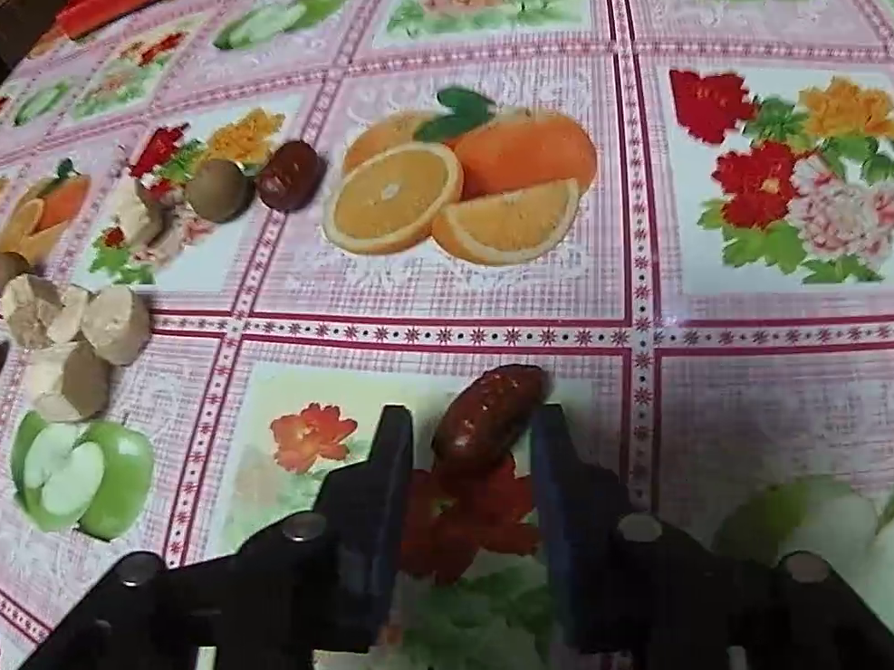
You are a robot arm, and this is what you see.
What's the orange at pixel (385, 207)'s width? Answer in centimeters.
5.0 centimeters

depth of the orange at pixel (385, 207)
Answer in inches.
7.1 inches

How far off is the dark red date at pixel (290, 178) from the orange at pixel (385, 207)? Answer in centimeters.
3.5 centimeters

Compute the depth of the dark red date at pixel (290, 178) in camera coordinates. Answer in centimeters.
18.1 centimeters

